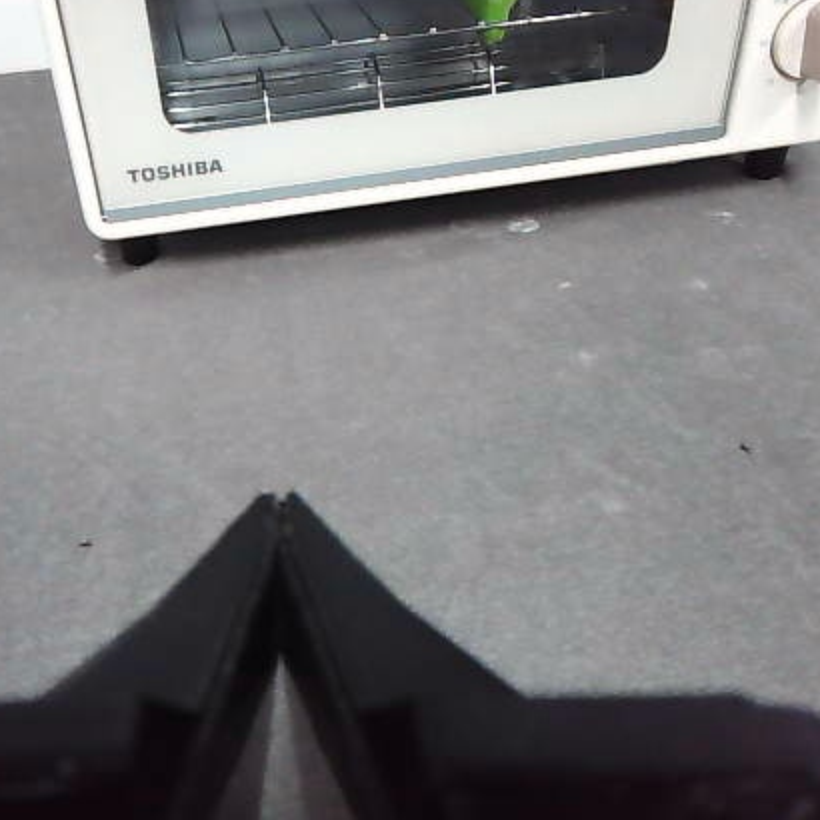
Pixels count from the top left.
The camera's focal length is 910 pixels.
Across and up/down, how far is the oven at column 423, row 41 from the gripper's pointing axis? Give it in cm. Move the gripper 6.3 centimeters to the right and 5.5 centimeters up.
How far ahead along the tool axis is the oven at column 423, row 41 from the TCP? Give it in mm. Still 313 millimeters.
